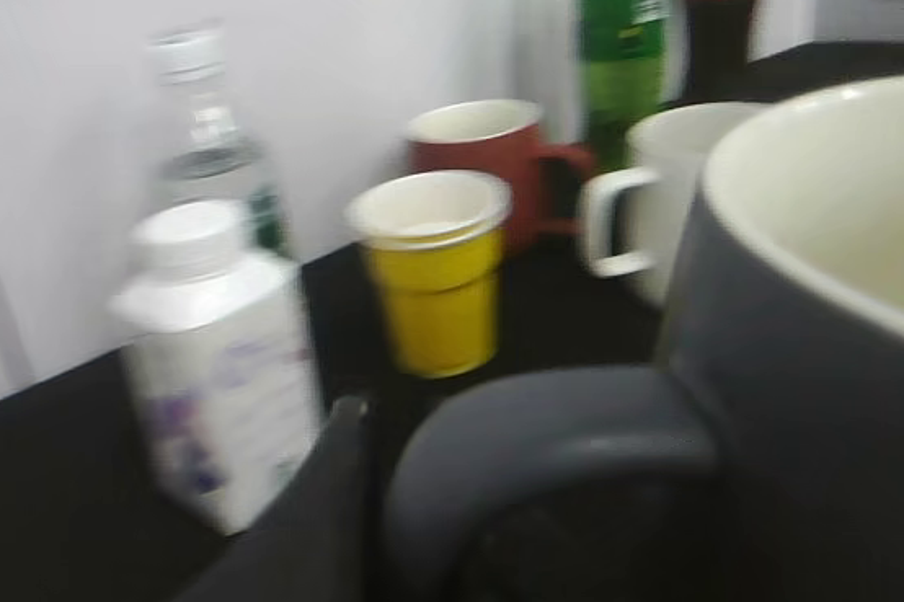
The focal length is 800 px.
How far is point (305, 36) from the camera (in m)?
0.50
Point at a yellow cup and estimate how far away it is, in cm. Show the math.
Pixel: (431, 227)
Endpoints: (419, 174), (482, 363)
Size in pixels = sqrt((482 - 419)**2 + (363 - 174)**2) = 199 px
Real size ~ 10.2 cm
Distance = focal length * real size / size in pixels = 800 * 10.2 / 199 = 41.0 cm
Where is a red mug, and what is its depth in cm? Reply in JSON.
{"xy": [496, 137], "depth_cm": 46.5}
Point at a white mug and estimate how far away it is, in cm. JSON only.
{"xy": [669, 146], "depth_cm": 40.9}
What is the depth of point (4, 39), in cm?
40.5
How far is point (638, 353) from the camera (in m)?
0.38
